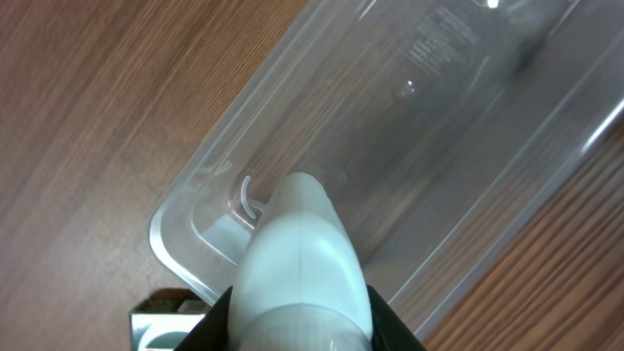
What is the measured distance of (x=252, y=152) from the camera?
0.246m

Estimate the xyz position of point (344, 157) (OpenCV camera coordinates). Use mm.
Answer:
(23, -13, 247)

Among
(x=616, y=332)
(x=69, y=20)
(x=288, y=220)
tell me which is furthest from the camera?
(x=616, y=332)

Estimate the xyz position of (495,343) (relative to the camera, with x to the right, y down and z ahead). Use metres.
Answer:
(0.141, 0.129, 0.260)

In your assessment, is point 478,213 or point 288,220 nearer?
point 288,220

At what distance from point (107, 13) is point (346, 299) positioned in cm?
26.4

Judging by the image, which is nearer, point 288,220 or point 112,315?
point 288,220

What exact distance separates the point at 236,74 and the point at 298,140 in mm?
64

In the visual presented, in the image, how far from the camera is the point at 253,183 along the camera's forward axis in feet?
0.814

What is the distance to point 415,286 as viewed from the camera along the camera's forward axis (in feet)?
0.840

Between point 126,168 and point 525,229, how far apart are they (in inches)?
11.76

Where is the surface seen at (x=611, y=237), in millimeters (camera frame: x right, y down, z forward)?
(222, 46, 253)

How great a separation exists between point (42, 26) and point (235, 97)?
5.79 inches

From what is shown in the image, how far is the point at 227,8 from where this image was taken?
0.779 feet

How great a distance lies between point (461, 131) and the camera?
0.805 feet

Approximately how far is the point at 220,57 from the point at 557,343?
1.087ft

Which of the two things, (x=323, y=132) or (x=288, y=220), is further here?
(x=323, y=132)

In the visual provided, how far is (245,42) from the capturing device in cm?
23.9

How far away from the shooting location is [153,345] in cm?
23.2

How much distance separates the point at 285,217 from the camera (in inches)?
3.37

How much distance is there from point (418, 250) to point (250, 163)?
140 mm

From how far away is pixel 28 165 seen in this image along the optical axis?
247 mm

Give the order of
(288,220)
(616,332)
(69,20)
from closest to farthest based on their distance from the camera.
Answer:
(288,220) → (69,20) → (616,332)
